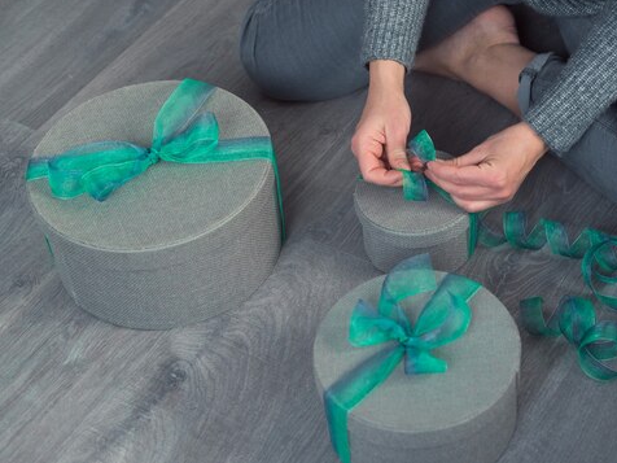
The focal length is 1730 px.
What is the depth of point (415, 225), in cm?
173.6
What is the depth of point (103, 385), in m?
1.723
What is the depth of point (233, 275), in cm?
175.2
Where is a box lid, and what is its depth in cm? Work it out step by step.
Position in the image: (154, 189)
Endpoints: (30, 192), (266, 161)
Apparent size = √((266 - 30)² + (192 - 161)²) = 238 px
Real size ≈ 23.5 cm
Distance = focal length × real size / apparent size = 1730 × 23.5 / 238 = 170.8 cm
